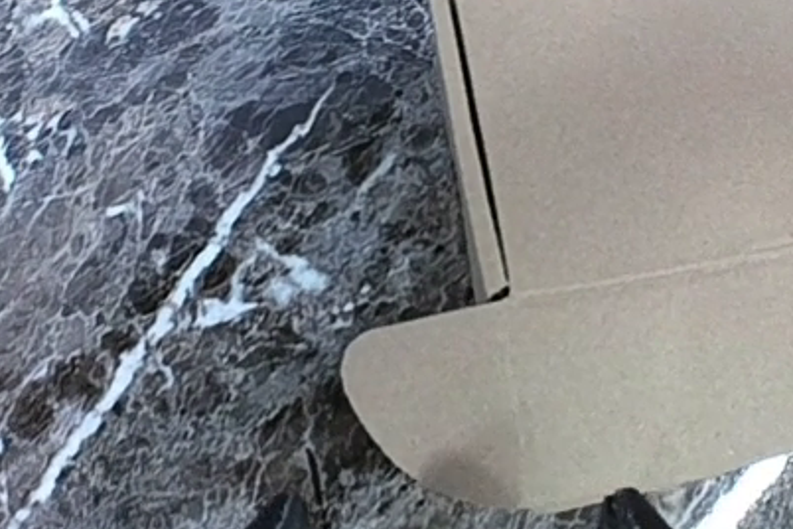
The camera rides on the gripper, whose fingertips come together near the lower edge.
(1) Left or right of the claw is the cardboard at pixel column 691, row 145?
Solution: Going by the photo, right.
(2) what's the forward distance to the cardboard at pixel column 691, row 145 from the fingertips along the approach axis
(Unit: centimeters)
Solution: Approximately 9.3 centimetres.
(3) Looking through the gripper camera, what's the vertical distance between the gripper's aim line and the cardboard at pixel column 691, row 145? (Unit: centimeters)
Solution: 2.4 centimetres up in the tool frame.
